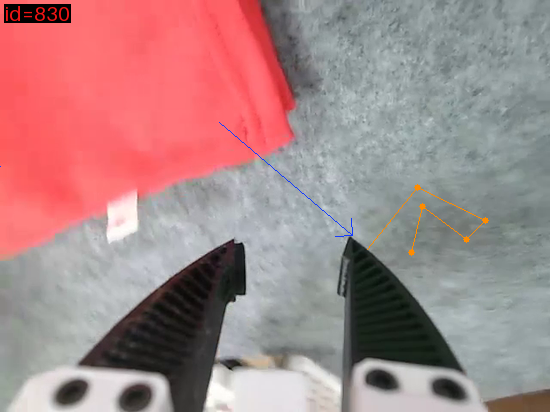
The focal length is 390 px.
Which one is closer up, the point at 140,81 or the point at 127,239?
point at 140,81
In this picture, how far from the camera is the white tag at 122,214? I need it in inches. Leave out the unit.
6.0
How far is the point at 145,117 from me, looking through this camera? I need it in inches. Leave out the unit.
5.8
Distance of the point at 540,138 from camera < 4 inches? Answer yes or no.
no
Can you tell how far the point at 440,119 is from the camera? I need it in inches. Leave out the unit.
6.5
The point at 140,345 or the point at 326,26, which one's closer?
point at 140,345
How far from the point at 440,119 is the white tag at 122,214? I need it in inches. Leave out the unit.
5.4
